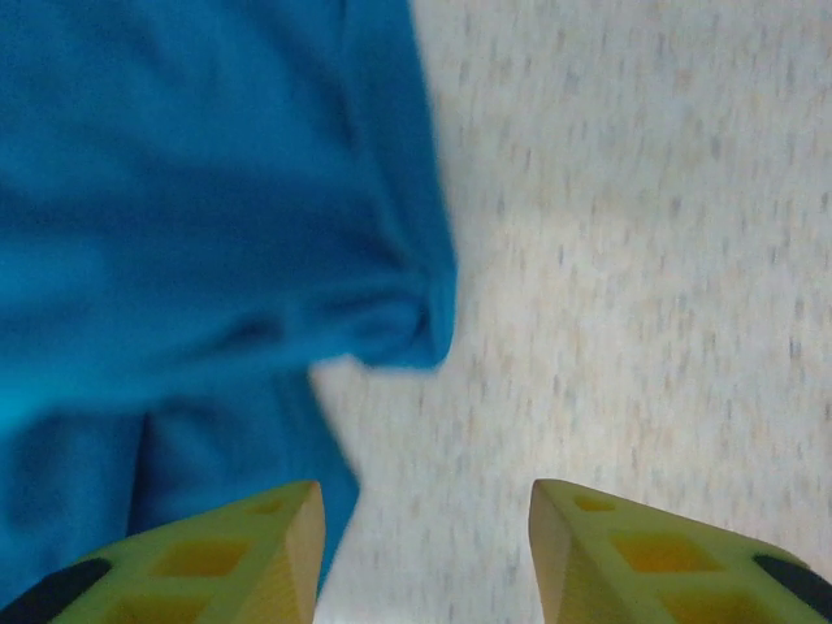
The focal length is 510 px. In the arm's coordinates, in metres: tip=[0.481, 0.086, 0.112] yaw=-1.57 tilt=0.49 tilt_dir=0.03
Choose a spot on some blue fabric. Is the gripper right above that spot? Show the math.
Blue fabric: pixel (224, 221)
Going straight down, the gripper lands at: (429, 418)
Error right in the image ~ -0.068 m
Error up in the image ~ 0.070 m
Image right, in the arm's axes = (cos(yaw), sin(yaw)) = (cos(-1.57), sin(-1.57)) = (0.001, -1.000)
Image up, in the arm's axes = (-sin(yaw), cos(yaw)) = (1.000, 0.001)
Move = error right * image right + error up * image up = -0.068 * (0.001, -1.000) + 0.070 * (1.000, 0.001) = (0.070, 0.068) m
New position = tip + move = (0.481, 0.086) + (0.070, 0.068) = (0.551, 0.154) m
Length of the move = sqrt(0.070**2 + 0.068**2) = 0.098 m
Lined up (within 0.02 m)? 0.098 >= 0.02, so no
